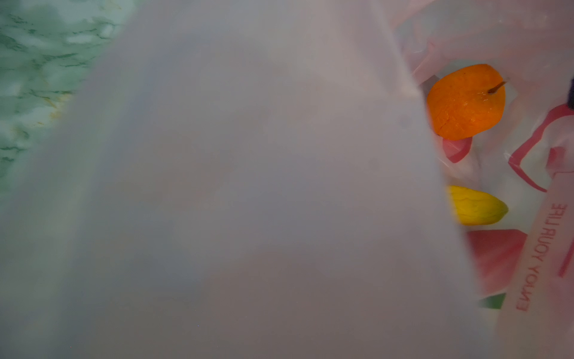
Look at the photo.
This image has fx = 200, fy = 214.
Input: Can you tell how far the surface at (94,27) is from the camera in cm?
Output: 15.7
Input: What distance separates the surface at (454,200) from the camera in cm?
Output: 15.5
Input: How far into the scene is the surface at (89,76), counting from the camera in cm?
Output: 14.9
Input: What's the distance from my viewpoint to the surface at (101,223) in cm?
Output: 12.8
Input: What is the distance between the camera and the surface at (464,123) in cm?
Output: 17.3
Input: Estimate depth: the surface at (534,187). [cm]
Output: 17.0
